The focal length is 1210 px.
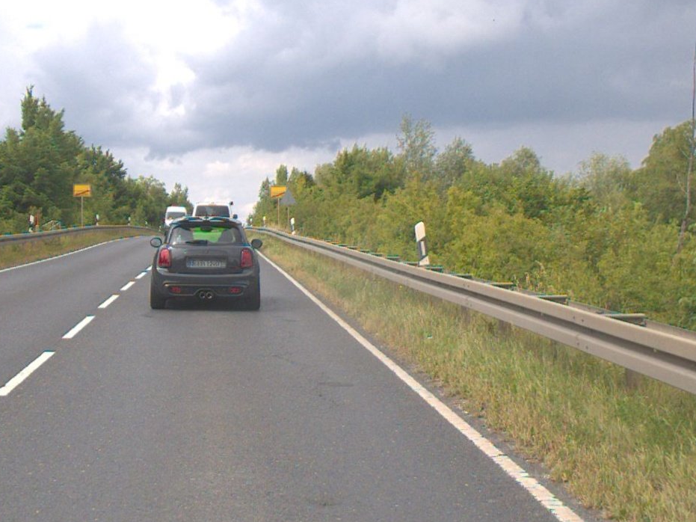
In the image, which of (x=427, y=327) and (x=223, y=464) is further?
(x=427, y=327)

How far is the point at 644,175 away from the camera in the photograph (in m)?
62.2

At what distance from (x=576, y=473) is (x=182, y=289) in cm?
1173

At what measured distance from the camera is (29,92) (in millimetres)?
77387

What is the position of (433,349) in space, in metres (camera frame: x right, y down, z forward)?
(0.86, 0.85, 12.45)

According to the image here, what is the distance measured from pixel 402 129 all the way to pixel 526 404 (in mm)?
62658

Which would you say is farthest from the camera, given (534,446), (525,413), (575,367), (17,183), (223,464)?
(17,183)

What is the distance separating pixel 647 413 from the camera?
810cm

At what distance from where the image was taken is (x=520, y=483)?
6989mm

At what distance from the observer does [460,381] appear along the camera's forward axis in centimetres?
1063

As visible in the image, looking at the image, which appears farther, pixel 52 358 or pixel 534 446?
pixel 52 358

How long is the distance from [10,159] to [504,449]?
67988 mm

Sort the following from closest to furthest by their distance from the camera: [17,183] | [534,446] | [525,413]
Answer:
[534,446], [525,413], [17,183]

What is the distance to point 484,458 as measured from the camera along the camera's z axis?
303 inches

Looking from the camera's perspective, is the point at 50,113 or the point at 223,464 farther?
the point at 50,113

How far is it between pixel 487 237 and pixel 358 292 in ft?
13.4

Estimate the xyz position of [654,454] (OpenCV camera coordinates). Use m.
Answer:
(1.69, 1.02, 6.96)

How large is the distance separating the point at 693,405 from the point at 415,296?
8.85m

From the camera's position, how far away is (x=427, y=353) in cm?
1242

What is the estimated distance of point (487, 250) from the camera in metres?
22.8

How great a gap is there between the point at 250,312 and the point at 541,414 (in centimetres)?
1029

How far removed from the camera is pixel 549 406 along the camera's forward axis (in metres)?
8.63

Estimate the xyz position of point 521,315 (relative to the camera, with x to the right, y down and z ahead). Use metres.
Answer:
(1.56, 0.47, 11.16)
